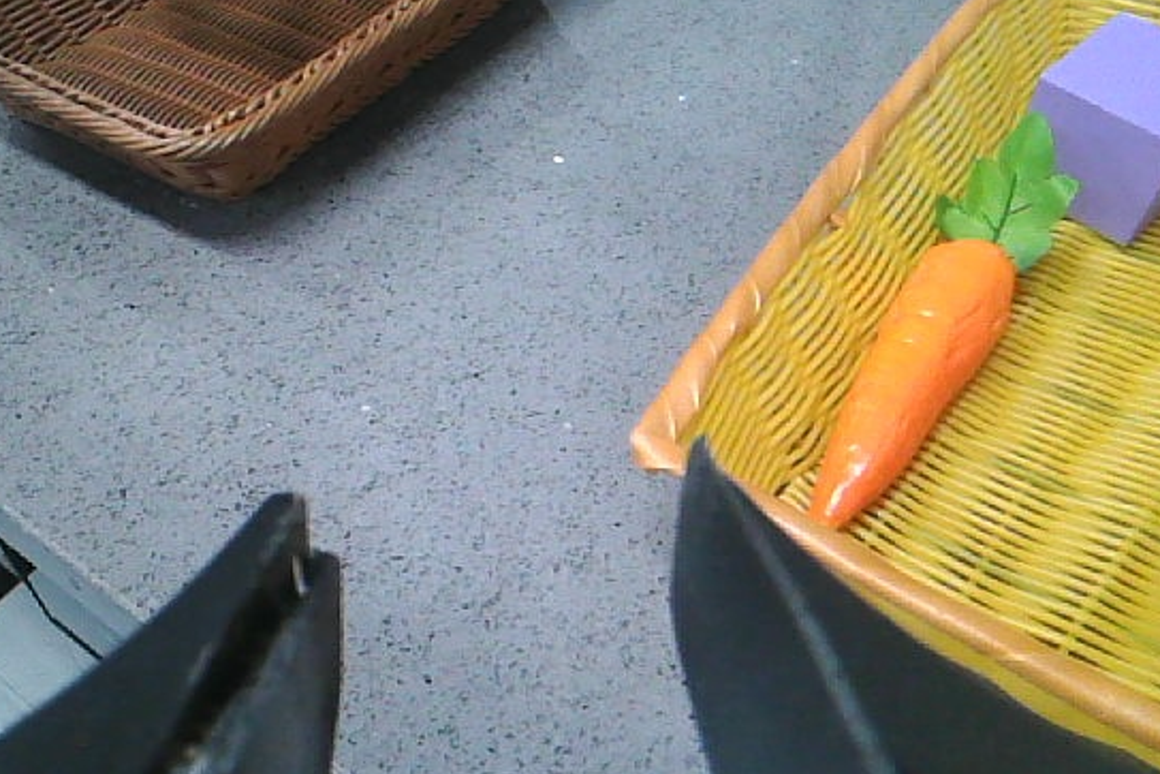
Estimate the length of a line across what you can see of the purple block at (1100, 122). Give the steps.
True size ≈ 8.4 cm
Opposite edges: (1100, 28), (1100, 229)
Apparent size = 229 - 28 = 201 px
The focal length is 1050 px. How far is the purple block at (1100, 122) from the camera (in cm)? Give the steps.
Distance from the camera = focal length × true size / apparent size = 1050 × 8.4 / 201 = 43.9 cm
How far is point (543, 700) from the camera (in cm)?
32.9
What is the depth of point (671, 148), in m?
0.533
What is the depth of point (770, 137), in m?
0.535
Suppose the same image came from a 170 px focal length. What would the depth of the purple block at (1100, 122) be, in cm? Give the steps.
Distance from the camera = focal length × true size / apparent size = 170 × 8.4 / 201 = 7.1 cm
